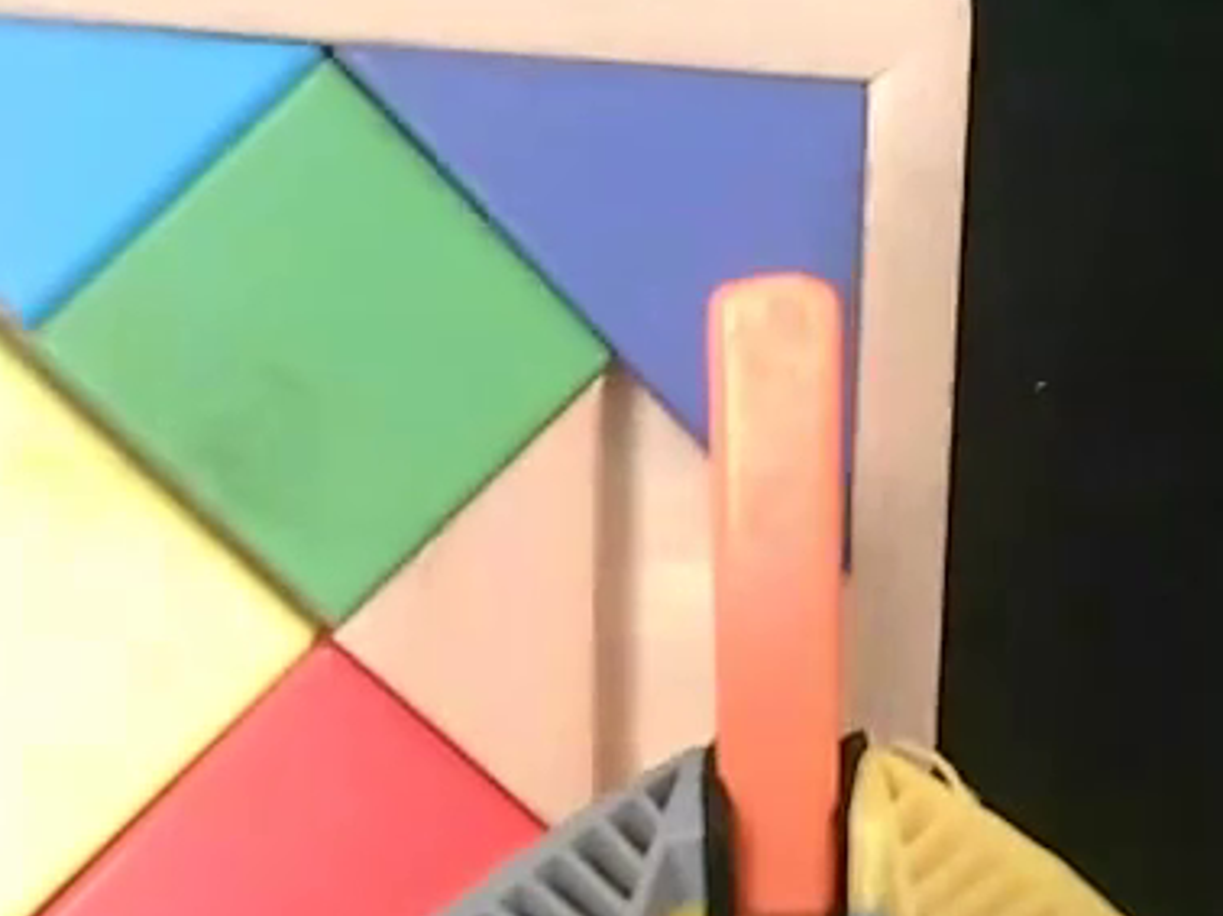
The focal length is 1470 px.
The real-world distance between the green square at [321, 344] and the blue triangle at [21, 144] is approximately 2.9 cm.
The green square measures 3.7 cm across.
